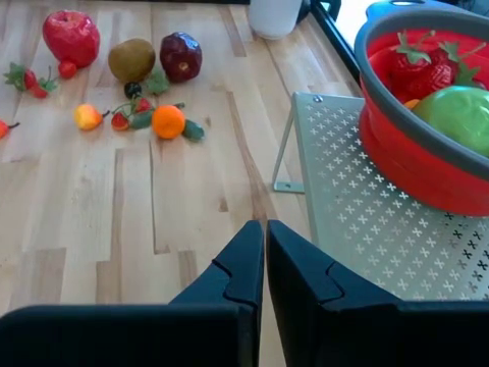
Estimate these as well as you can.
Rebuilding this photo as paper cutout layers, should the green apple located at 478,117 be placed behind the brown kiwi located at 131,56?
no
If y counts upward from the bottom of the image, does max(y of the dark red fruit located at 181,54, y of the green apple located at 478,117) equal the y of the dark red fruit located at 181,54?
yes
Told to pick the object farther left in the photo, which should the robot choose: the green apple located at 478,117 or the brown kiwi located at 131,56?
the brown kiwi
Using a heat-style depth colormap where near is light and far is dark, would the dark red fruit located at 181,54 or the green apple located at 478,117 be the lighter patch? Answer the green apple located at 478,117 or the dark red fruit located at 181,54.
the green apple
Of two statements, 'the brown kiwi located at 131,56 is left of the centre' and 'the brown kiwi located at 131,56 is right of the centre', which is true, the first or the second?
the first
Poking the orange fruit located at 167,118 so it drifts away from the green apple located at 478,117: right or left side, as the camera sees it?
right
